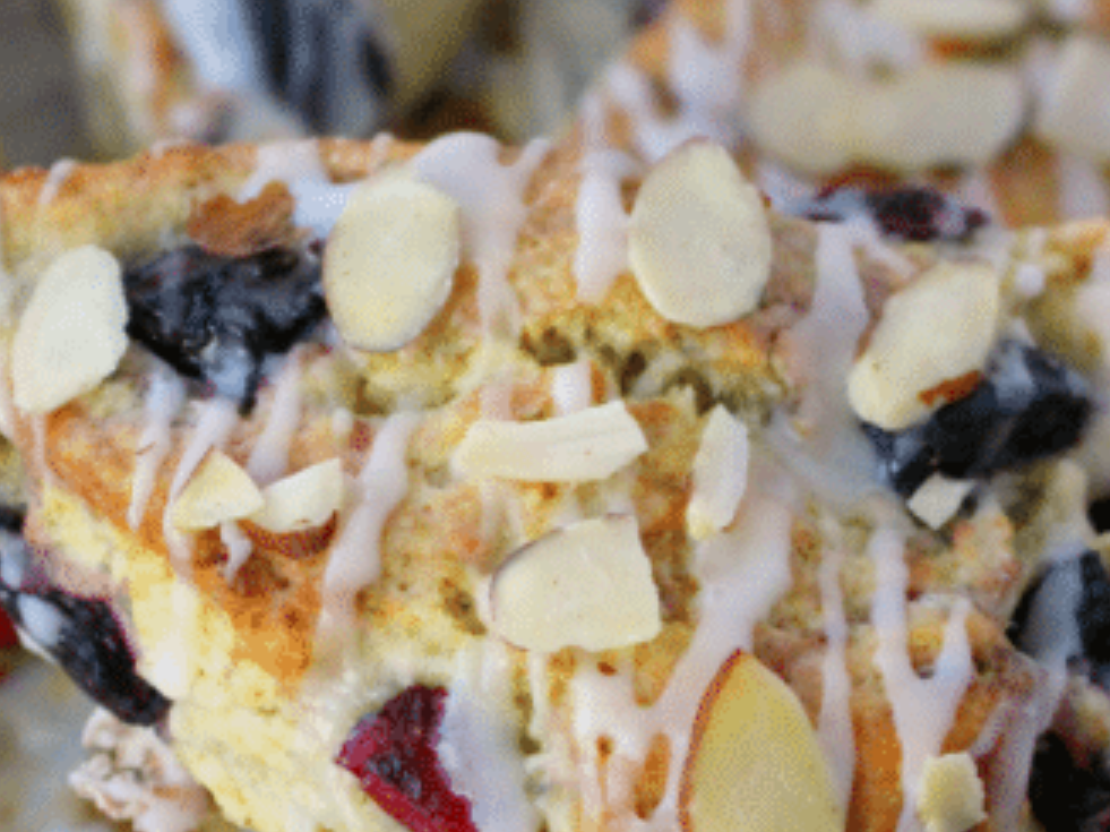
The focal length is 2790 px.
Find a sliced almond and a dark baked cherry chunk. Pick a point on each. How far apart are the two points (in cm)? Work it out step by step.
Sliced almond: at (762, 803), depth ≈ 19.2 cm
Dark baked cherry chunk: at (992, 422), depth ≈ 21.0 cm
Gap in the image plane ≈ 3.3 cm
Depth gap = 21.0 − 19.2 = 1.8 cm
Distance = √(gap in the image plane² + depth gap²) = √(3.3² + 1.8²) = 3.8 cm
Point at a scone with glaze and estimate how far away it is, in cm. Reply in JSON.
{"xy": [571, 565], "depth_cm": 19.5}
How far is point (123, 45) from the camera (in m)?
0.297
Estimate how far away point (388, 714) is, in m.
0.199
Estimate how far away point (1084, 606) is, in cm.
21.0
